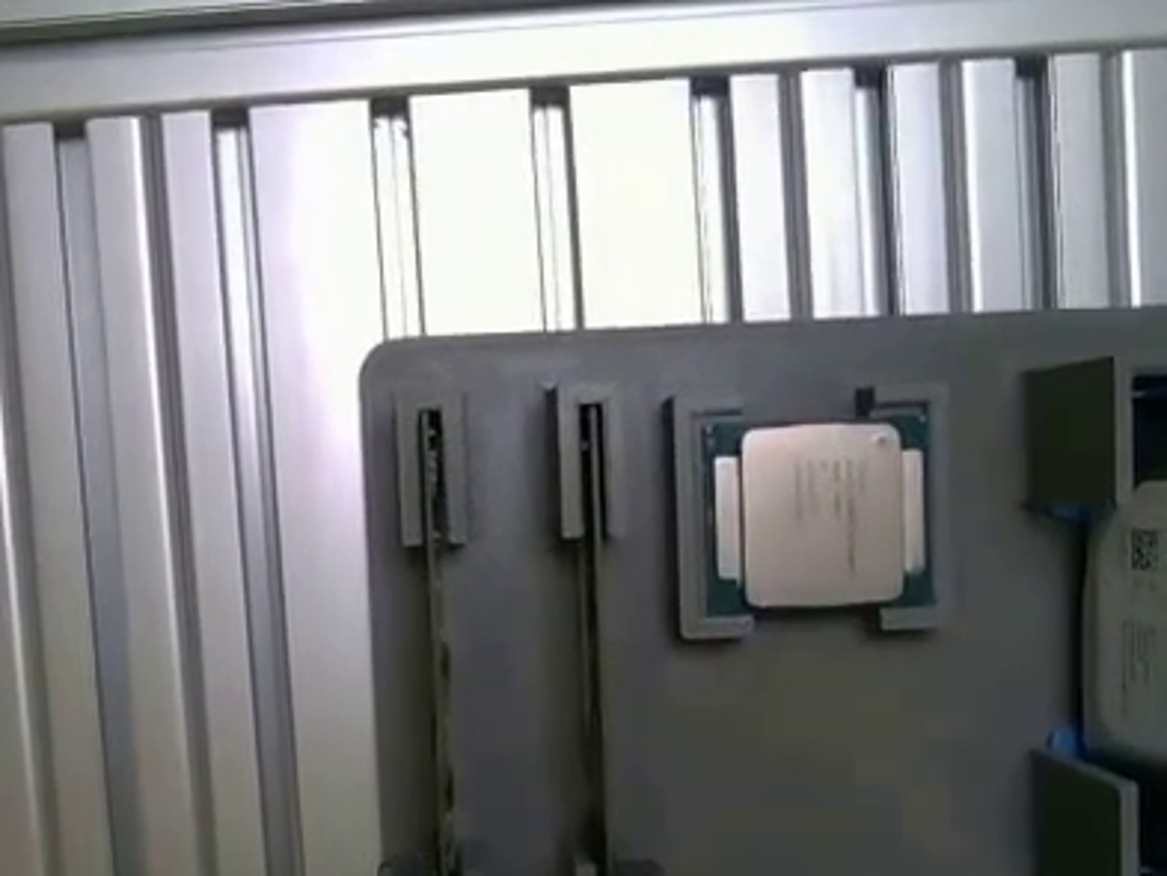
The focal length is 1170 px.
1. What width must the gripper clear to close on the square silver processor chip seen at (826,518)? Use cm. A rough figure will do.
Maybe 4 centimetres.
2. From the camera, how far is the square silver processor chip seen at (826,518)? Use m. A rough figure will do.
Approximately 0.27 metres.
